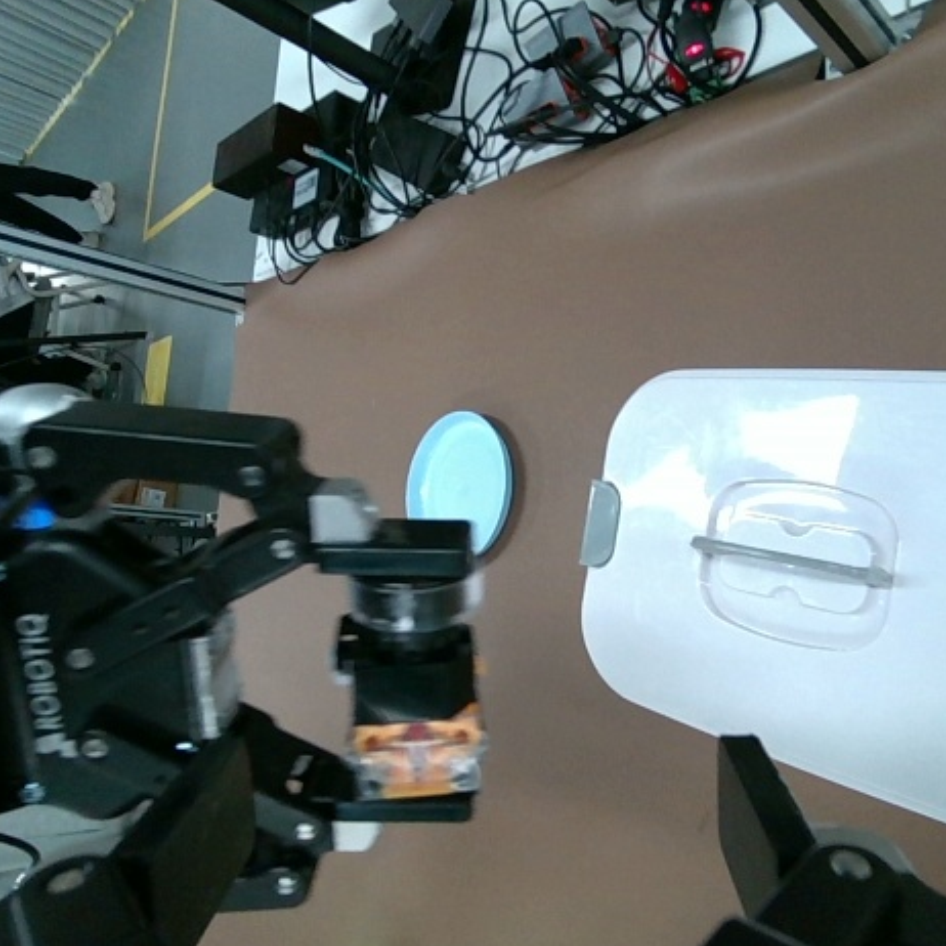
the orange switch at (412, 752) ahead of fingertips along the gripper's axis (cm):
9.1
side offset from the jaws to the orange switch at (412, 752) (cm; use signs: + is right):
-2.9
